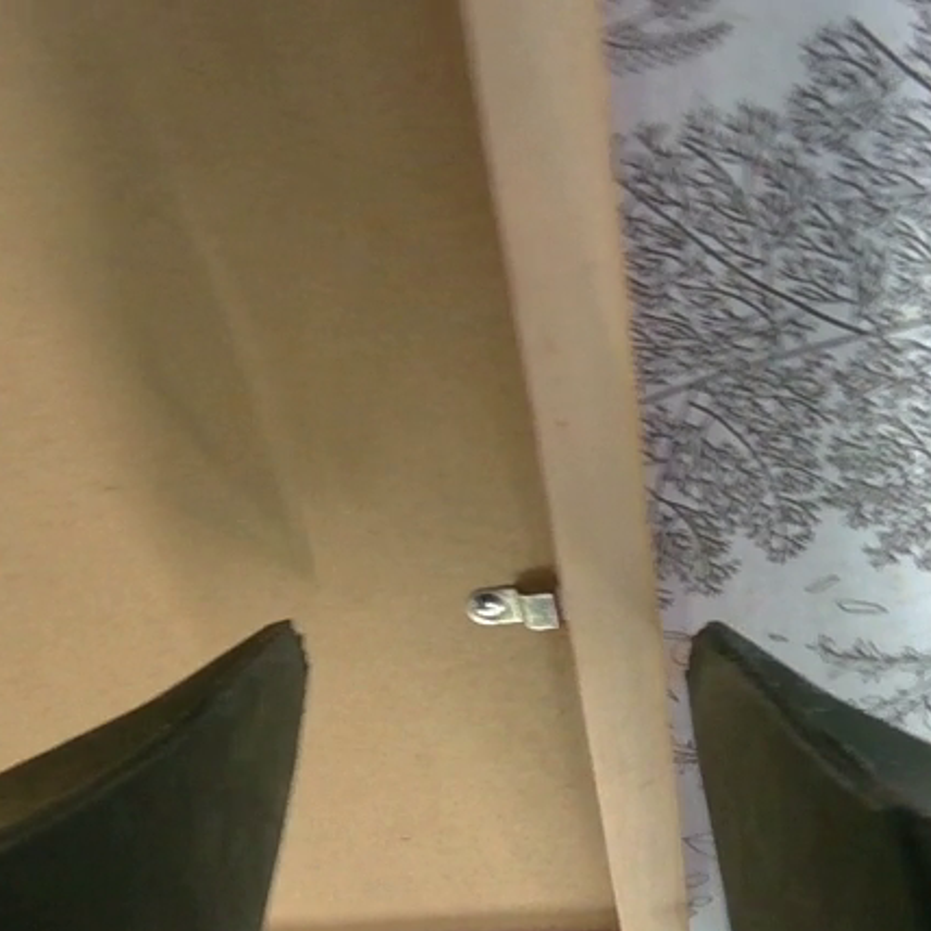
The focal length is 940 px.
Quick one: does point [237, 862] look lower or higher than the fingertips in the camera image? Lower.
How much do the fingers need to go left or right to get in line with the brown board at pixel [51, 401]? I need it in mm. 72 mm left.
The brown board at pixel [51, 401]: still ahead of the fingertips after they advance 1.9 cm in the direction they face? Yes.
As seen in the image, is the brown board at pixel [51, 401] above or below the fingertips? Above.
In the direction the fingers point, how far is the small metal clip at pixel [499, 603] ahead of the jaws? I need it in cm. Around 1.5 cm.
